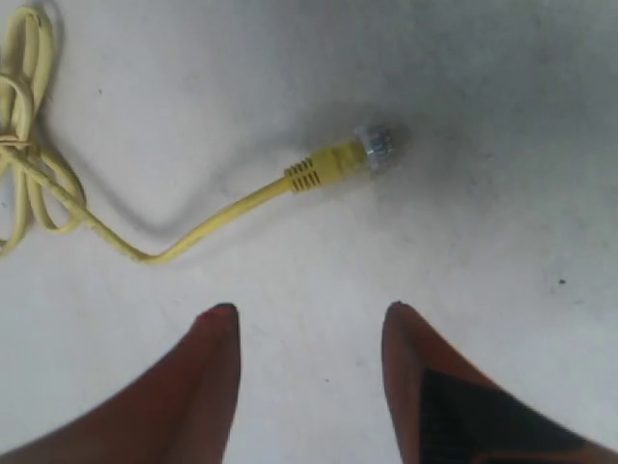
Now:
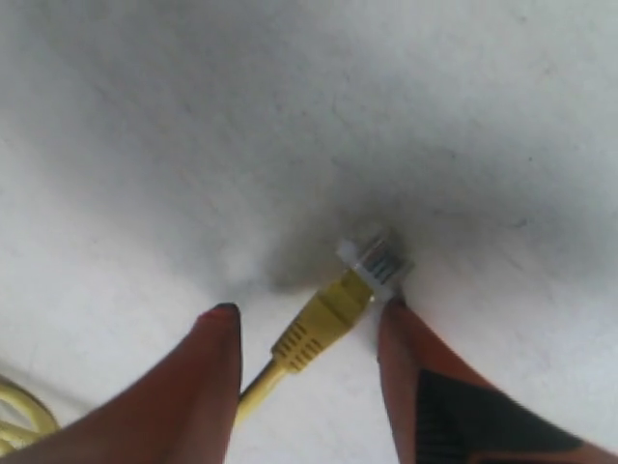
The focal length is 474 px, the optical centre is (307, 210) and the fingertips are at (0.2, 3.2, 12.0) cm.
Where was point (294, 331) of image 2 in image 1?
[304, 162]
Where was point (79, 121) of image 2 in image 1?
out of view
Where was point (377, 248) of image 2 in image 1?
[380, 133]
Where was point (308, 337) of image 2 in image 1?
[312, 169]
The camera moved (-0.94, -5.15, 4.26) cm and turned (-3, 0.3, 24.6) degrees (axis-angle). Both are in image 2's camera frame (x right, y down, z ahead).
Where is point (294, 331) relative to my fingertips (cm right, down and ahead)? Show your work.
Same point in image 1: (304, 162)
Lens distortion: small
Corrected for the turn = (304, 162) rotated by (3, -0.3, -24.6) degrees = (276, 144)
Disparity in y = 144 - 331 = -187 px
Pixels from centre = 144 - 210 = -66 px
Depth = (focal length * move down - pixels from centre * move ahead) / disparity = (474 * (-5.15) - (-66) * 4.26) / (-187) = (-2441.1 - (-281.16)) / (-187) = -2159.94 / (-187) = 11.6 cm
Right of the camera = (x - centre x) * depth / focal length = (294 - 307) * 11.6 / 474 = -0.3 cm
Down from the camera = (y - centre y) * depth / focal length = (331 - 210) * 11.6 / 474 = 3.0 cm
Offset = (right, down, depth) - fingertips = (-0.3, 3.0, 11.6) - (0.2, 3.2, 12.0) = (-0.5, -0.2, -0.4) cm
Would the fingertips close on that exact spot? yes
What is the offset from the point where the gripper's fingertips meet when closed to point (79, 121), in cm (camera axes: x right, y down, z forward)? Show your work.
Same point in image 1: out of view, so can't triangulate
Depth by eye ~ 13.8 cm
Right of the camera = (x - centre x) * depth / focal length = (79 - 307) * 13.8 / 474 = -6.6 cm
Down from the camera = (y - centre y) * depth / focal length = (121 - 210) * 13.8 / 474 = -2.6 cm
Offset = (right, down, depth) - fingertips = (-6.6, -2.6, 13.8) - (0.2, 3.2, 12.0) = (-6.8, -5.8, 1.8) cm
Would the fingertips close on that exact spot? no
